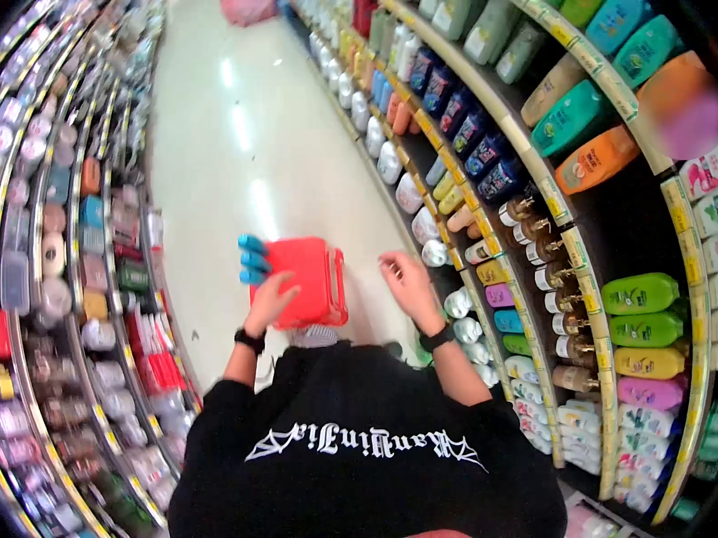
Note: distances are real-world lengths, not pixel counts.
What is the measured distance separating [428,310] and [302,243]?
24.97 inches

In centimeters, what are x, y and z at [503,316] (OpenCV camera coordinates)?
(54.3, 17.9, 92.1)

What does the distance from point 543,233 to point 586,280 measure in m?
0.194

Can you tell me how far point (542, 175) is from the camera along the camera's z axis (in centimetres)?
46.1

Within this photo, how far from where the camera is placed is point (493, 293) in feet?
3.037

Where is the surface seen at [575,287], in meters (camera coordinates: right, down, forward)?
(0.590, 0.050, 0.578)

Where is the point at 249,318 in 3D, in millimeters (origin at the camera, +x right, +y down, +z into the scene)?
(-187, 85, 440)

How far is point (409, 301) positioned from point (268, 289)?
256 mm

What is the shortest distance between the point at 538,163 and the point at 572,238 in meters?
0.173

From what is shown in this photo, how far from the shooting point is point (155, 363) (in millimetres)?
1039

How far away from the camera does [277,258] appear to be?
954mm

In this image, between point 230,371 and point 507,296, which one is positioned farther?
point 507,296

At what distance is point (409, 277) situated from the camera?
0.423m

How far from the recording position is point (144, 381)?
969 mm

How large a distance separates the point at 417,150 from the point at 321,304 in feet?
3.886

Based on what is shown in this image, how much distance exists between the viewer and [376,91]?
3.389ft

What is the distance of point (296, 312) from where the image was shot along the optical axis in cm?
95.0

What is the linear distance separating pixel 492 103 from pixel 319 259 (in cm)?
71.9

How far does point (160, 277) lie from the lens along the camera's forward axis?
132.0 cm
